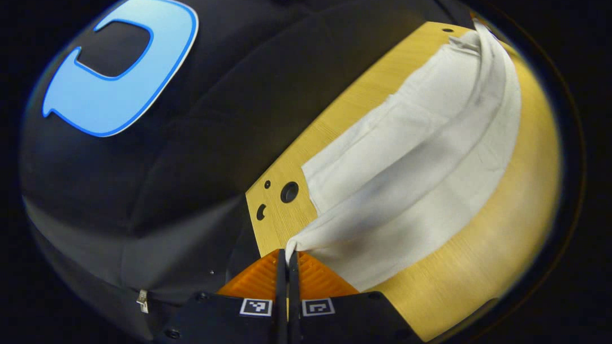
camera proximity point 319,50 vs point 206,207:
point 319,50
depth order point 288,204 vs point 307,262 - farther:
point 288,204
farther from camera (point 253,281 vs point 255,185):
point 255,185
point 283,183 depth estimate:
0.44m
